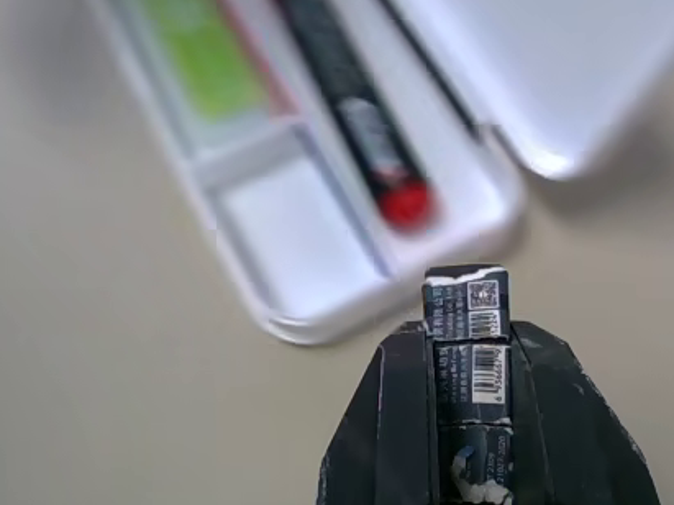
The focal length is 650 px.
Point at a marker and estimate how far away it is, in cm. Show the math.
Position in the image: (402, 194)
Edges: (319, 84), (359, 62)
Size in pixels = sqrt((359 - 319)**2 + (84 - 62)**2) = 46 px
Real size ~ 1.4 cm
Distance = focal length * real size / size in pixels = 650 * 1.4 / 46 = 19.8 cm
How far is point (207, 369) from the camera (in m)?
0.183
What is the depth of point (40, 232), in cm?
19.4
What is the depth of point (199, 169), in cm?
19.2
